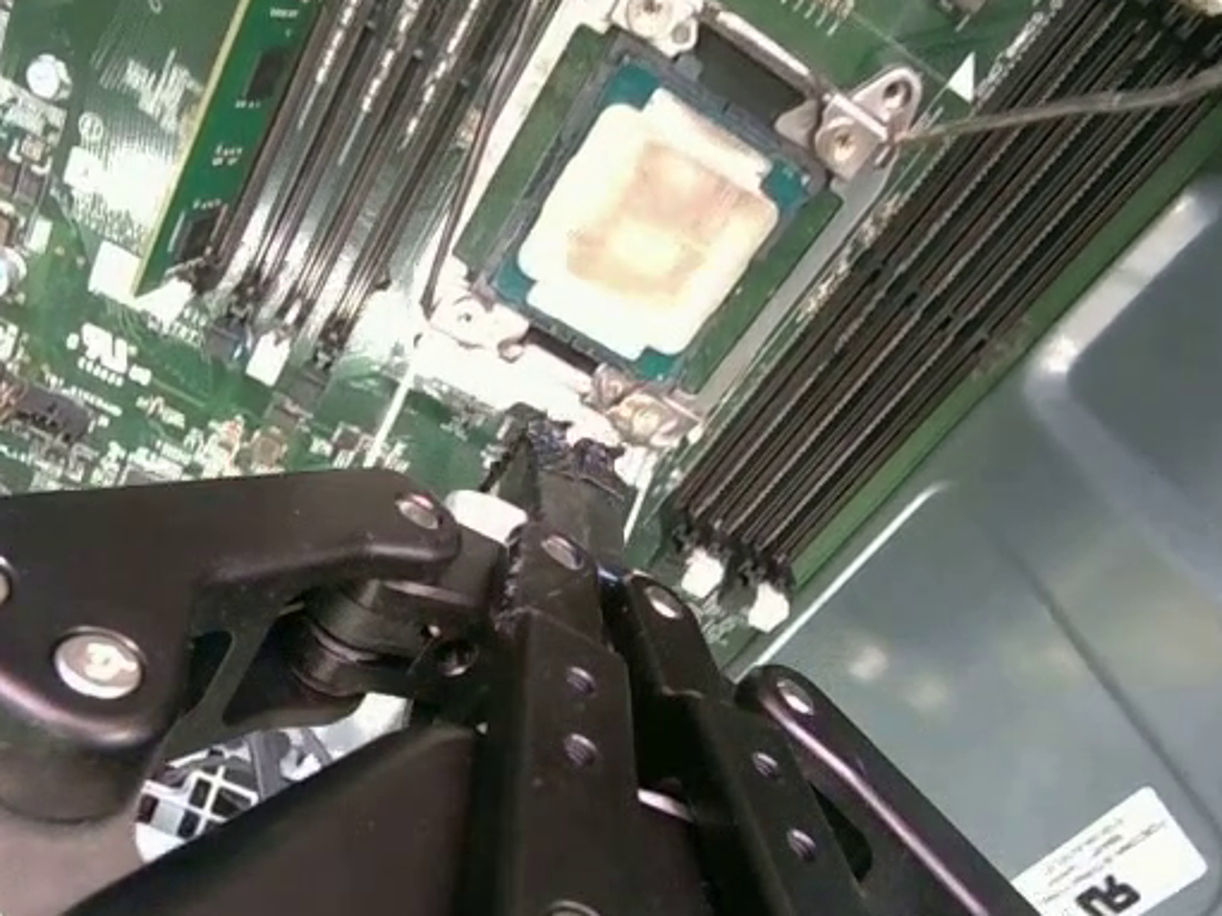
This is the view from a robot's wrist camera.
Q1. How wide is the cpu at 673,199 where the fingers would close on it? Reply in plain English.
A1. In reality, the cpu at 673,199 is 43 mm wide.

Q2. The cpu at 673,199 and the thin locking lever at 1074,108: distance? Reply in plain English.
A2. Going straight from the cpu at 673,199 to the thin locking lever at 1074,108 covers 79 mm.

Q3. Compute the depth of the cpu at 673,199 in camera coordinates. Reply in plain English.
A3. From the lens, the cpu at 673,199 is about 191 mm away.

Q4. Report the depth value at the thin locking lever at 1074,108. Reply in plain English.
A4. The depth of the thin locking lever at 1074,108 is 183 mm.

